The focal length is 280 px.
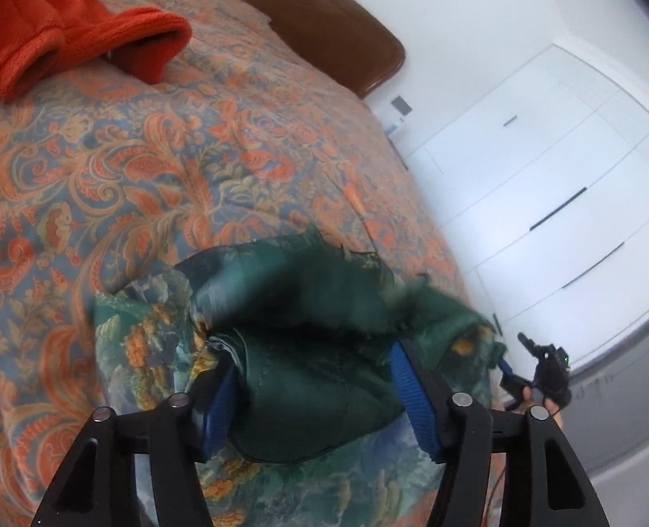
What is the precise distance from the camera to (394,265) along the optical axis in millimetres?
611

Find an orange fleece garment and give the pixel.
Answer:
[62, 30]

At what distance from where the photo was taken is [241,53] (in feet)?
2.496

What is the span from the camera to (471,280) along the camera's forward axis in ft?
5.208

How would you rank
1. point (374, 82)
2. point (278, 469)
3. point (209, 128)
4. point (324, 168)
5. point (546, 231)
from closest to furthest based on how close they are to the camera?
1. point (278, 469)
2. point (209, 128)
3. point (324, 168)
4. point (546, 231)
5. point (374, 82)

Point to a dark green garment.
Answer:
[303,335]

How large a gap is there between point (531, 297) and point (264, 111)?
1576mm

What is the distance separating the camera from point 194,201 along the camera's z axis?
30.9cm

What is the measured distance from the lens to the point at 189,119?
368 millimetres

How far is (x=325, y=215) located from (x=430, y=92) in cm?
195.4

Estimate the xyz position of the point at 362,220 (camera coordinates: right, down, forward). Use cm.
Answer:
(8.6, -9.6, 61.7)

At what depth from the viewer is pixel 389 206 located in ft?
2.563

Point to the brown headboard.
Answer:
(334, 26)

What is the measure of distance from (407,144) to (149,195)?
7.635 feet

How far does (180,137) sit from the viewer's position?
1.088 ft

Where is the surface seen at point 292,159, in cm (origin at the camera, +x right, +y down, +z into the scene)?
(-6.2, -20.2, 51.4)

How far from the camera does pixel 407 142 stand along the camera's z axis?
2.163 m

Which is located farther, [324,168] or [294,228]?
[324,168]

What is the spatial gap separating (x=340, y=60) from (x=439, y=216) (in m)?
1.283

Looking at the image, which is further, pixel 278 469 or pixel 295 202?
pixel 295 202
